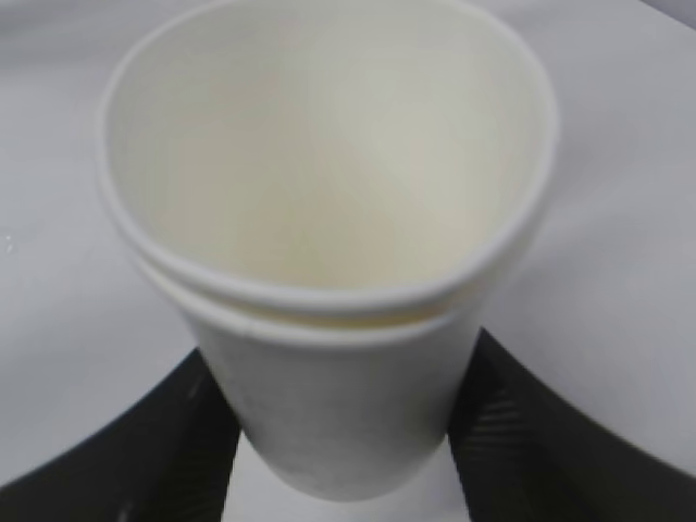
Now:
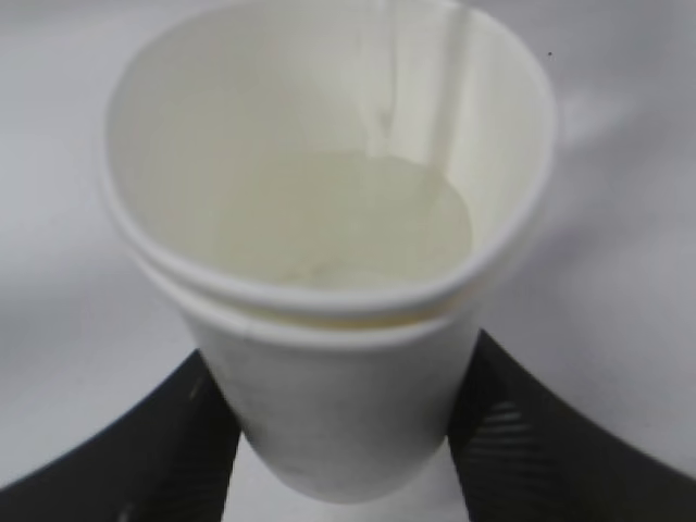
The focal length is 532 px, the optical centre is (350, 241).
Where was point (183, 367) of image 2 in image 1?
on the gripper
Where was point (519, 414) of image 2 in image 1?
on the gripper
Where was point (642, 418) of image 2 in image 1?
hidden
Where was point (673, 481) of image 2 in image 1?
on the gripper
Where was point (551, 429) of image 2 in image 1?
on the gripper
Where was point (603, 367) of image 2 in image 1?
hidden
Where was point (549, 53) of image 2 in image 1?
hidden
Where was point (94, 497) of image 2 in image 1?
on the gripper
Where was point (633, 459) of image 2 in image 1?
on the gripper
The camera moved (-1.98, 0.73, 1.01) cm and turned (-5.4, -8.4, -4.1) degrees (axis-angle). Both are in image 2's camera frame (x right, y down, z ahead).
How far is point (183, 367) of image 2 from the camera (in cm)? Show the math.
Same point in image 1: it moves with the camera, so can't triangulate
Depth by eye ≈ 9.6 cm
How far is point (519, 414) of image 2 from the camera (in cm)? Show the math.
Same point in image 1: it moves with the camera, so can't triangulate
Depth by eye ≈ 8.0 cm
